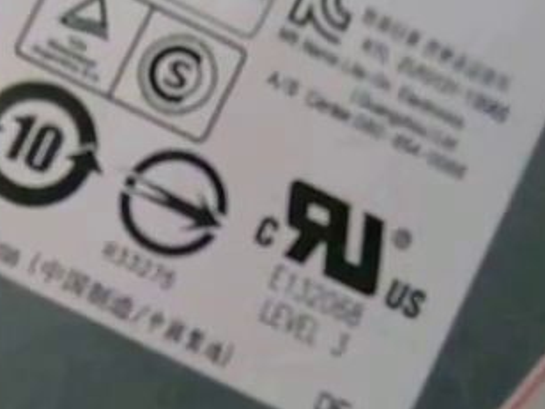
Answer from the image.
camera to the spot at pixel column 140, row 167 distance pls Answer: Looks like 3.8cm.
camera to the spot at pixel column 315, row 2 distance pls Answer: Looks like 4.1cm.
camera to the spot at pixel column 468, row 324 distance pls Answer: Looks like 4.1cm.
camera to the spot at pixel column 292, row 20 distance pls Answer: Looks like 4.0cm.
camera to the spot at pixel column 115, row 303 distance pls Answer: Looks like 3.7cm.
